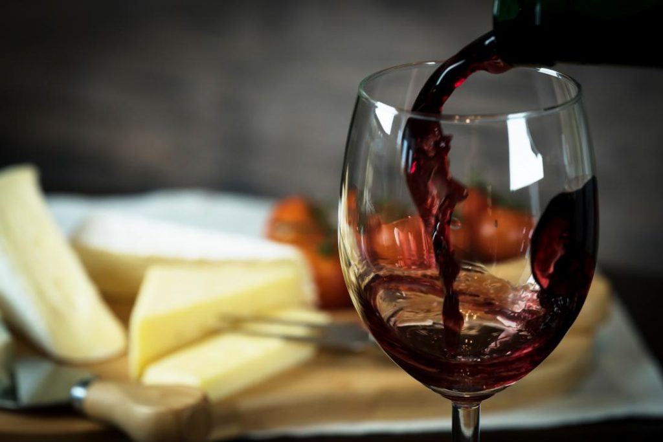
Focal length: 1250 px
Tell me how far into the scene the point at (208, 327) sits, measured from the camera. A rough figure will do.
It's 52 cm away.
The cheese wedge at (166, 244) is less than 100 cm from camera, true?
Yep
Farther one, the point at (416, 177) or the point at (614, 116)?
The point at (614, 116).
Guess how far the point at (526, 143) is from the lens. A rough figure will do.
Somewhere near 31 cm.
Next, the distance between the cheese wedge at (166, 244) and the point at (614, 116). A rough figure will do.
Around 41 cm, point to point.
